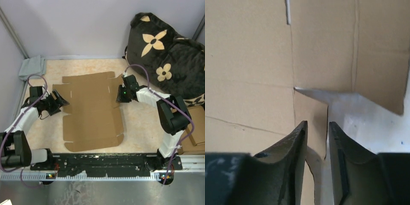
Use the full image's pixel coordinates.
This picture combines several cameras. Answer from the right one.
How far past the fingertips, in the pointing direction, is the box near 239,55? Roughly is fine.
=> Around 9 centimeters.
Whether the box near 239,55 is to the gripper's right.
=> Nope.
